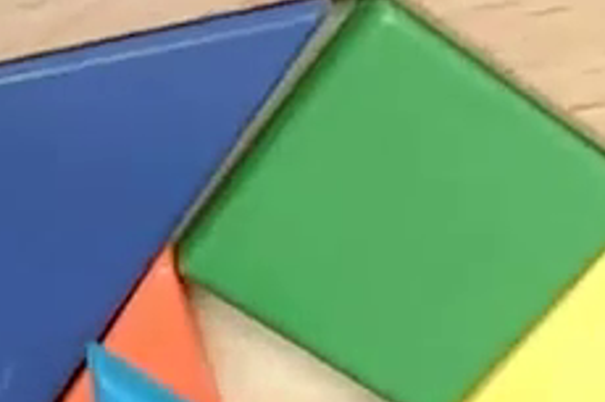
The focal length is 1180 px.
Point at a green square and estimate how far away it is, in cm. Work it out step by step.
Position in the image: (411, 214)
Opposite edges: (316, 352), (511, 88)
Apparent size = sqrt((511 - 316)^2 + (352 - 88)^2) = 328 px
True size ≈ 3.4 cm
Depth = focal length * true size / apparent size = 1180 * 3.4 / 328 = 12.2 cm
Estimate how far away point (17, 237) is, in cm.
12.6
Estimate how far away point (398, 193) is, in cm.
12.0
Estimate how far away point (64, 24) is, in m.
0.115
